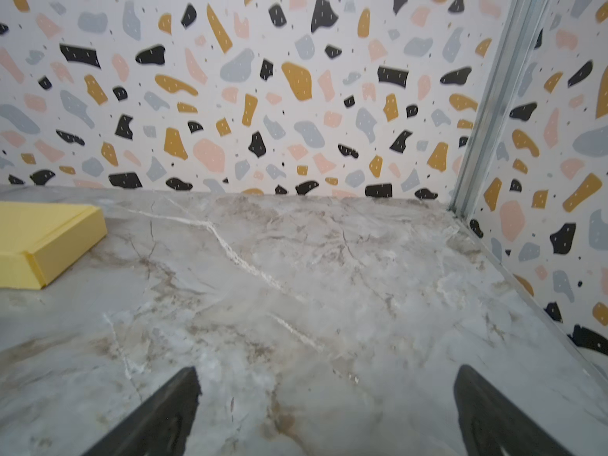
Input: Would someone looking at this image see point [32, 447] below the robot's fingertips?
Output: Yes.
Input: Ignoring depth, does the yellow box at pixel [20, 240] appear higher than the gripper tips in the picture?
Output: Yes.
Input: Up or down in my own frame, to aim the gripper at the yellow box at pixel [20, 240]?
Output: Down.
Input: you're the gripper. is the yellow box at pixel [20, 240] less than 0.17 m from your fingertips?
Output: No.
